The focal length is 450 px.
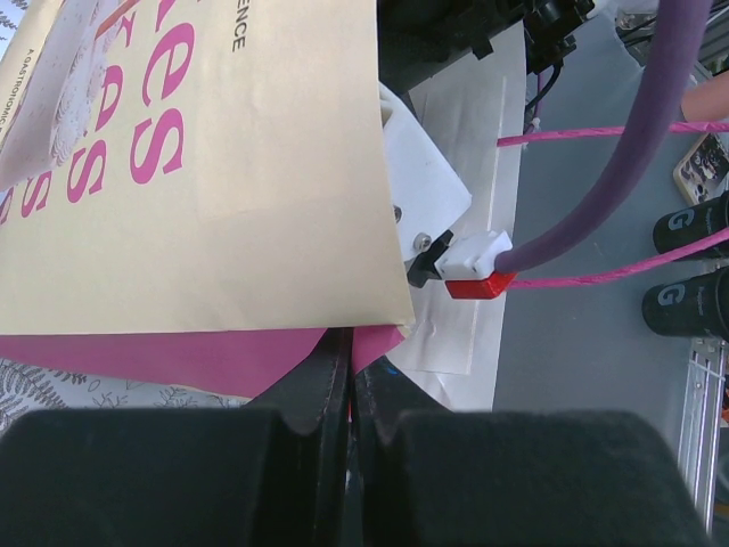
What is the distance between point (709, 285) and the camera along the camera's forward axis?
19.46 inches

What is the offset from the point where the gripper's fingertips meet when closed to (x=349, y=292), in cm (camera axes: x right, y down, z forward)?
(0.0, -1.5, -4.3)

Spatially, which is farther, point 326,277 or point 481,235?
point 481,235

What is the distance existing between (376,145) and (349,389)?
5.6cm

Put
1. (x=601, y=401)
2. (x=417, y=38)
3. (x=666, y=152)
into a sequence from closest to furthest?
(x=417, y=38)
(x=601, y=401)
(x=666, y=152)

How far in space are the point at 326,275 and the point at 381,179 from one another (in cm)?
2.6

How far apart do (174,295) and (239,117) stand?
1.95 inches

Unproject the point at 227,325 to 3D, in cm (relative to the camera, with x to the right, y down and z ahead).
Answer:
(-3.2, 1.2, 11.0)

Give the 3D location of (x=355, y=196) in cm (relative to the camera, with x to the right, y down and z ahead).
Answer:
(0.0, -1.9, 10.7)

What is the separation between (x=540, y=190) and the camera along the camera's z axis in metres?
0.52

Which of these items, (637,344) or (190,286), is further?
(637,344)

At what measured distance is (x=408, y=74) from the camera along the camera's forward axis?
0.561 ft

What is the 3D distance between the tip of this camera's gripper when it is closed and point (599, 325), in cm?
48.3

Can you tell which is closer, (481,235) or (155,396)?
(481,235)

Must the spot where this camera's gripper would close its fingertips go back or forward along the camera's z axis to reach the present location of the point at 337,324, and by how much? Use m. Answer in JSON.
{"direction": "back", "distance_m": 0.042}

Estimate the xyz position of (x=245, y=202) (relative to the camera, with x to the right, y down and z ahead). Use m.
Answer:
(-0.028, -0.019, 0.112)

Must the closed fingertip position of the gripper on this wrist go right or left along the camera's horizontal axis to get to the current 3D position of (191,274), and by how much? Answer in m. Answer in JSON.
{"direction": "left", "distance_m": 0.041}

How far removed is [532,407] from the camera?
46.6cm

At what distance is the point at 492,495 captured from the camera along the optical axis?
0.03 m

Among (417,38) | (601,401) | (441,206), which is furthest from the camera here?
(601,401)

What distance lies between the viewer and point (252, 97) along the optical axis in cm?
11.6

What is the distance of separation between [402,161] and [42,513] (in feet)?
0.35

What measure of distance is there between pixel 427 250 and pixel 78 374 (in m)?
0.27

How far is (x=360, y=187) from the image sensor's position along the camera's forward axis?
0.351 feet

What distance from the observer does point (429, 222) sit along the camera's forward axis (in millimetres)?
134

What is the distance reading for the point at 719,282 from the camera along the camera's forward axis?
48.7 cm

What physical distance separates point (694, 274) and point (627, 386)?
215 mm
